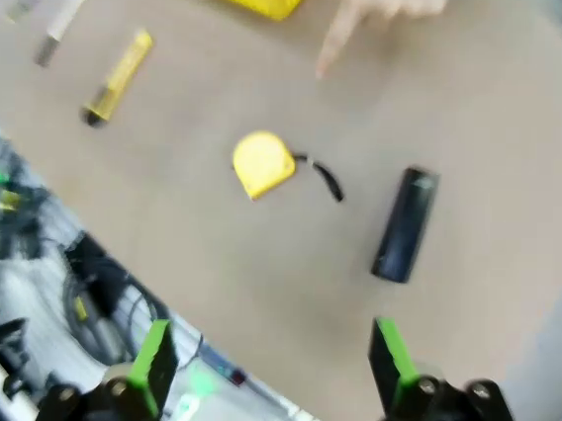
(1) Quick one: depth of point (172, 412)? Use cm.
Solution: 52.2 cm
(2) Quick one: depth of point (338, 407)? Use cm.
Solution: 38.0 cm
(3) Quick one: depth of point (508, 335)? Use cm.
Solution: 34.7 cm
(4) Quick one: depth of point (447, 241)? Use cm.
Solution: 35.8 cm
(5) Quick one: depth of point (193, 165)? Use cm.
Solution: 40.4 cm
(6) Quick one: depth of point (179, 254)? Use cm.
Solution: 40.7 cm
